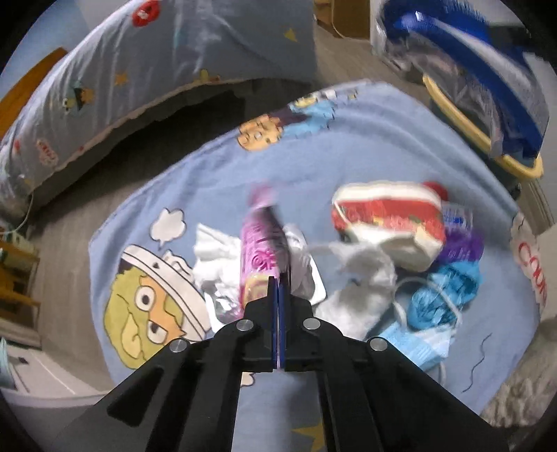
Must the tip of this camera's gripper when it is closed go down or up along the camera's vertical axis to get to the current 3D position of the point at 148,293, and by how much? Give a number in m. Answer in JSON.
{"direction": "down", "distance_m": 0.029}

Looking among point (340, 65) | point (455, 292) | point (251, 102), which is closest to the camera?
point (455, 292)

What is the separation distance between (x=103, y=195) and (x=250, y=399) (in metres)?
0.832

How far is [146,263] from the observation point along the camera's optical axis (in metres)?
0.192

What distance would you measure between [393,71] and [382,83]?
72.0cm

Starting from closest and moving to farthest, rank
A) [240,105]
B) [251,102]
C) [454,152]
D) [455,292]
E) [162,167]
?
[455,292]
[454,152]
[251,102]
[162,167]
[240,105]

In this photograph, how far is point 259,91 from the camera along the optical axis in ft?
1.508

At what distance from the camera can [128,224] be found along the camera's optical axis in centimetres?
21.2

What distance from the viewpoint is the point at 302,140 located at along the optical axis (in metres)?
0.220

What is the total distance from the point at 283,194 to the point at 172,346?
162 mm

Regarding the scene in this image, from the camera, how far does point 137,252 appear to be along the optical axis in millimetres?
199

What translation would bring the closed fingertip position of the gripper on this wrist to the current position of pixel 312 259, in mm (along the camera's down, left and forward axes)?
(-11, -27, 39)

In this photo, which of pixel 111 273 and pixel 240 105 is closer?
pixel 111 273

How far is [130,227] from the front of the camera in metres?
0.211

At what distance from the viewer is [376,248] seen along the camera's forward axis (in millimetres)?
112

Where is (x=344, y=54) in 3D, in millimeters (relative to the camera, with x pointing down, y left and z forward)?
(-871, -325, 757)

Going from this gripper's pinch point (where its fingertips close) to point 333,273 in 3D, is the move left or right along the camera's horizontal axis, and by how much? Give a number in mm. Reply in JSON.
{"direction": "right", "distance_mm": 43}

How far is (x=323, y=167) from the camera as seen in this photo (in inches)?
8.01

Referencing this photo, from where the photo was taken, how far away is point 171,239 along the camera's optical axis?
0.199 meters

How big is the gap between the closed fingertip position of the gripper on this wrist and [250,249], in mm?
28

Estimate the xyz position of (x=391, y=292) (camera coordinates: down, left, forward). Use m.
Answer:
(0.039, -0.071, 0.117)

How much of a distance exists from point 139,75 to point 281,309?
0.569 m

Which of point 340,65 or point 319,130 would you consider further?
point 340,65

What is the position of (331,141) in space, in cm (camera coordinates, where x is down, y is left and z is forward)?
(-9.6, -5.7, 21.4)

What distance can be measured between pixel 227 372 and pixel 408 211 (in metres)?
0.151

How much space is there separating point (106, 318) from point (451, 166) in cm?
42.6

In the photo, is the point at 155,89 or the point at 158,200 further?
the point at 155,89
